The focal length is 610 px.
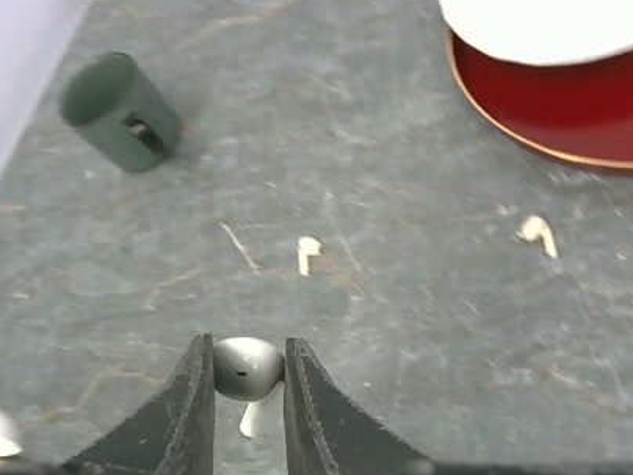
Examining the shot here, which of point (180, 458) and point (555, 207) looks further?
point (555, 207)

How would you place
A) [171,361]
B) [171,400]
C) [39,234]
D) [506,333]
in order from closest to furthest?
[171,400] → [506,333] → [171,361] → [39,234]

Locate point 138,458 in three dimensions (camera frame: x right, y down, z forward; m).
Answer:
(-0.023, 0.029, 0.077)

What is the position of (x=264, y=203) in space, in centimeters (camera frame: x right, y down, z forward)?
(-4.8, -3.1, 55.6)

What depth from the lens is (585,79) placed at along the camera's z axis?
1.629 ft

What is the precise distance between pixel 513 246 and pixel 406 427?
151 millimetres

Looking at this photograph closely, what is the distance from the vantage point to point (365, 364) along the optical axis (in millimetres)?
451

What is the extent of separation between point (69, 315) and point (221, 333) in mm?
174

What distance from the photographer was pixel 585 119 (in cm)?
48.0

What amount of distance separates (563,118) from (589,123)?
0.019 meters

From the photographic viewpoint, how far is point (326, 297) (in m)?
0.488

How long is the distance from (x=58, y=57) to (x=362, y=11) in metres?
0.433

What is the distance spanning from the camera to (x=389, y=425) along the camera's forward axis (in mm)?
425

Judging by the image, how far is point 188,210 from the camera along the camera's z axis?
0.584 meters

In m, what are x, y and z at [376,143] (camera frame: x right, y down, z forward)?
(0.051, -0.081, 0.542)

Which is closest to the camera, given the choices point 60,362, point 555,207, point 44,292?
point 555,207

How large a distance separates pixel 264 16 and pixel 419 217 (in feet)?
1.059

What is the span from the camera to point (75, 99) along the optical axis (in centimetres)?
60.1

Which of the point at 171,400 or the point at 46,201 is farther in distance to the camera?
the point at 46,201

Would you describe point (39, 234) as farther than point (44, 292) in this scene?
Yes

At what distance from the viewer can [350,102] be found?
57.5 centimetres

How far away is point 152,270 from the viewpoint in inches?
22.23

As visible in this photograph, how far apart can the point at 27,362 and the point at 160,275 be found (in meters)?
0.161
